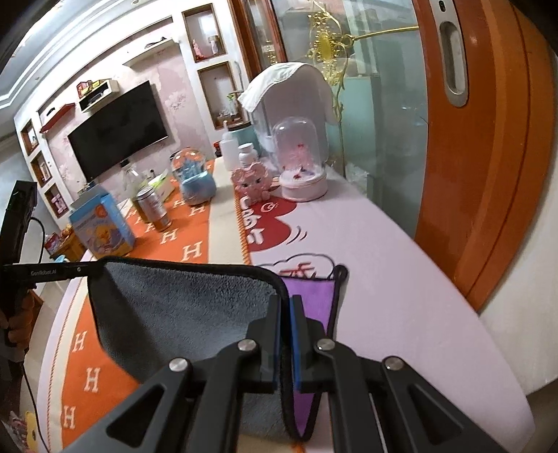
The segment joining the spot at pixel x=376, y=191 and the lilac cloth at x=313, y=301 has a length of 49 cm.
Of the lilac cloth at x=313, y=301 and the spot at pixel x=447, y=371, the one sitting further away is the lilac cloth at x=313, y=301.
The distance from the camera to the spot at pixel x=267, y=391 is 6 cm.
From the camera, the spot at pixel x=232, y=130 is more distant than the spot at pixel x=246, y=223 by 24 cm.
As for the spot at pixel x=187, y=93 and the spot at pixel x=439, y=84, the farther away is the spot at pixel x=187, y=93.
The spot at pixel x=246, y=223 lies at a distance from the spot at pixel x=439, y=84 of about 42 cm.
